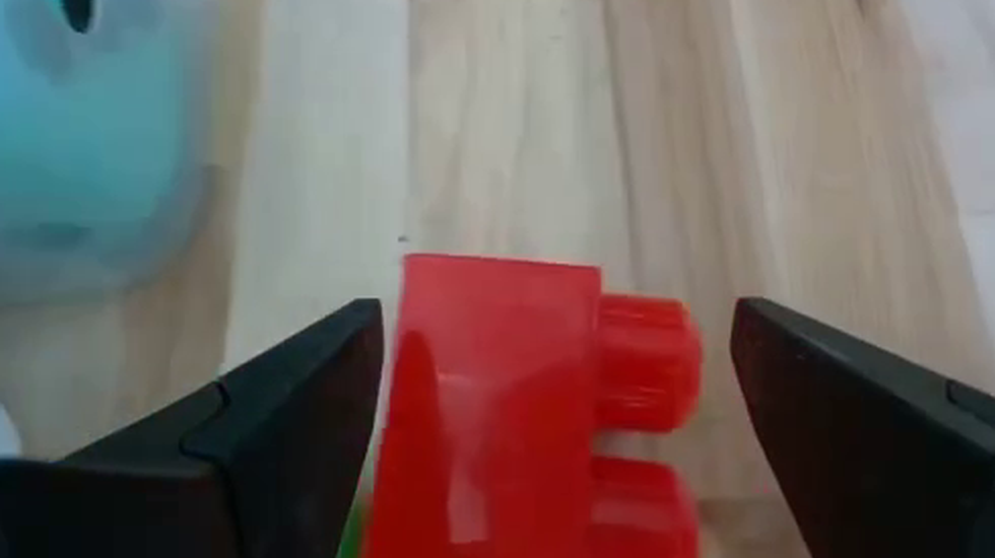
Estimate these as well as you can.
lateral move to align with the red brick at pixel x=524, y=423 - 0.007 metres to the left
